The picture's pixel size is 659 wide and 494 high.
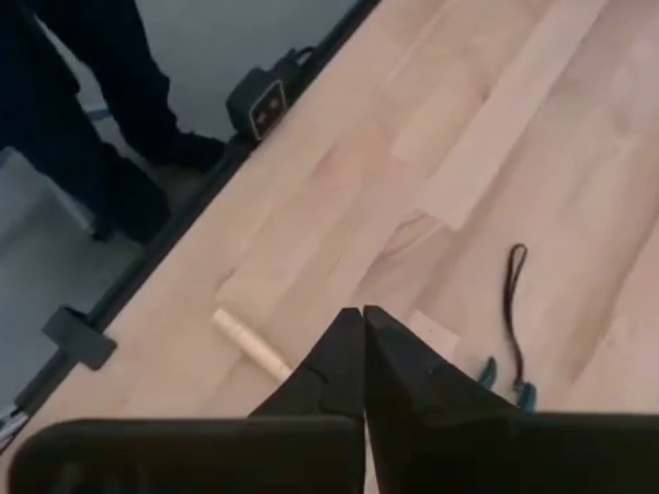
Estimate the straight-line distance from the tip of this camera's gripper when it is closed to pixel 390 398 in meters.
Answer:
0.034

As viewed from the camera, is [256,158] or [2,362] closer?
[256,158]

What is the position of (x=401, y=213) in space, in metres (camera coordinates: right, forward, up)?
(0.063, 0.395, 0.030)

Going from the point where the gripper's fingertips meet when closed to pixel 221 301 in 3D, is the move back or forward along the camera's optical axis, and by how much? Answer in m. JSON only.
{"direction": "forward", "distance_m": 0.258}

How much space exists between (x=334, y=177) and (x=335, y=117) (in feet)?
0.211

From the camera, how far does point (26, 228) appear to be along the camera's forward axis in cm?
122.1

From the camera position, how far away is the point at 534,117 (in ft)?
1.407

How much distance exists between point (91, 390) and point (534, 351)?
35.4 centimetres

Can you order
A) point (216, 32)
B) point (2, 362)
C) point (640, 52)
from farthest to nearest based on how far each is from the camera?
point (216, 32) > point (2, 362) > point (640, 52)

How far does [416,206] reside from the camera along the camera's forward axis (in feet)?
1.306

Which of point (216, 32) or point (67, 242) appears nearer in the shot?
point (67, 242)

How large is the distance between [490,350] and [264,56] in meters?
1.273

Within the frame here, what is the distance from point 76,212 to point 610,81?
47.24 inches

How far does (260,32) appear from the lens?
1.416 m

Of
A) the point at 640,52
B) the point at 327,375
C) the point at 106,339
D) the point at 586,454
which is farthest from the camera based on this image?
the point at 640,52

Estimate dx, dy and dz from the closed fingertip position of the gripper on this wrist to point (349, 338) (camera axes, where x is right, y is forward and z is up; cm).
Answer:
(-0.4, -2.5, 0.2)

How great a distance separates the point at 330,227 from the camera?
1.279 ft

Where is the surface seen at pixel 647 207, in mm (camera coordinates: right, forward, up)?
(284, 400, 35)

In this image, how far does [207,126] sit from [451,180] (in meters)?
1.052

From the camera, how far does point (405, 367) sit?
7.3 centimetres

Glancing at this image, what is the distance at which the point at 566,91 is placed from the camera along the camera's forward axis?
43.8cm

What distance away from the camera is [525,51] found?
17.84 inches

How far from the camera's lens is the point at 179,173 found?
120.1 centimetres

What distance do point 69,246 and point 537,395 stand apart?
1.234 metres

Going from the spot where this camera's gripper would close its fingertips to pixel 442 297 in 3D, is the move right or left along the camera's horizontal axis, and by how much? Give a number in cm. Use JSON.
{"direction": "right", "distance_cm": 8.6}

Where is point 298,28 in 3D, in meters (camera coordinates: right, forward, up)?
(-0.099, 1.420, 0.702)

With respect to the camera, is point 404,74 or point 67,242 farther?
point 67,242
